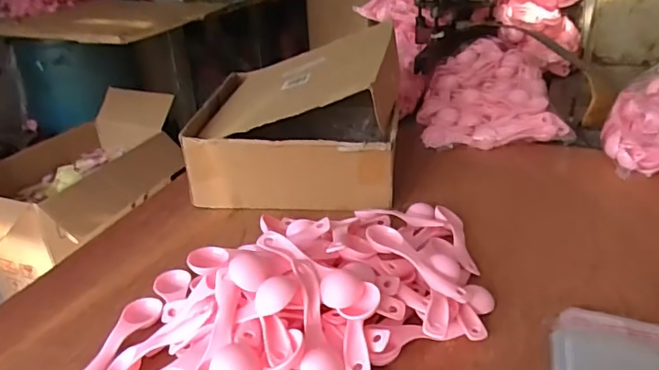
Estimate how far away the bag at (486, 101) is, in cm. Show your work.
Endpoints: (420, 135), (575, 135)
True size ~ 27.1 cm
Size in the image = 575 - 420 = 155 px
Focal length ~ 530 px
Distance = focal length * true size / size in the image = 530 * 27.1 / 155 = 92.7 cm
